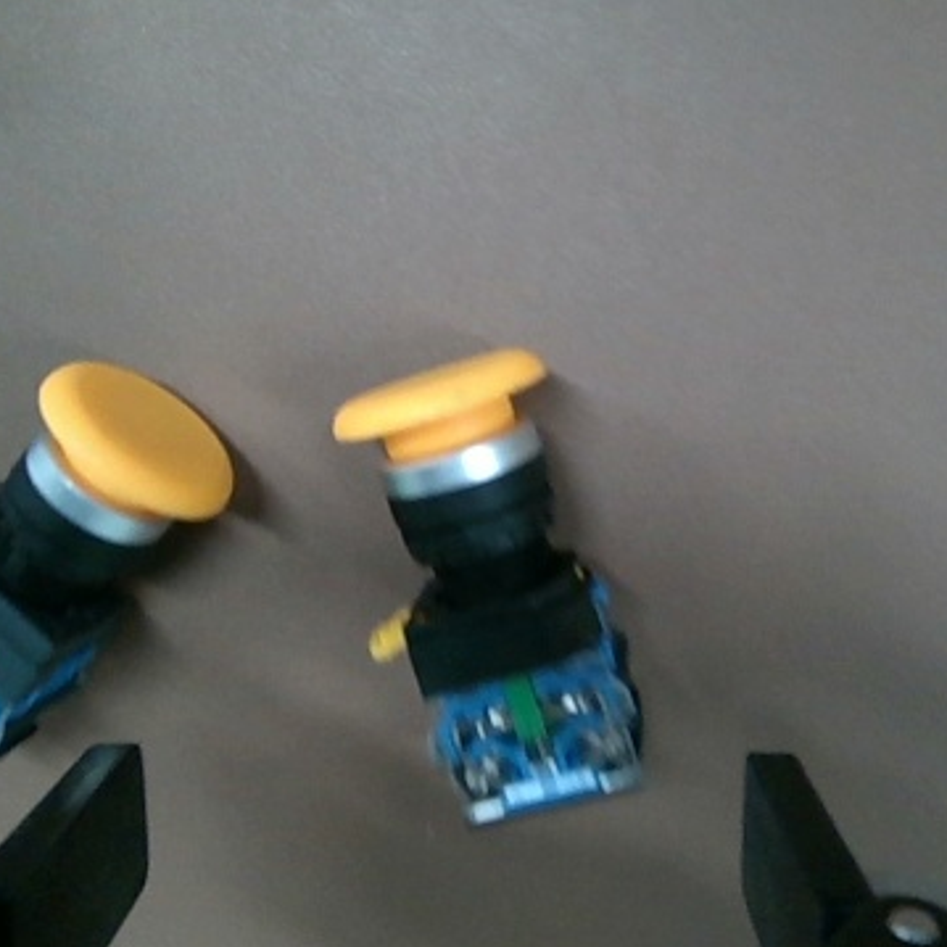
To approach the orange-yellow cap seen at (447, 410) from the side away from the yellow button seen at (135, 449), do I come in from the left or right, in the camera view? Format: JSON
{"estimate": "right"}
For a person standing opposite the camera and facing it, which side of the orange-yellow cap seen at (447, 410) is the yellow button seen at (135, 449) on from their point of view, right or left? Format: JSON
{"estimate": "right"}
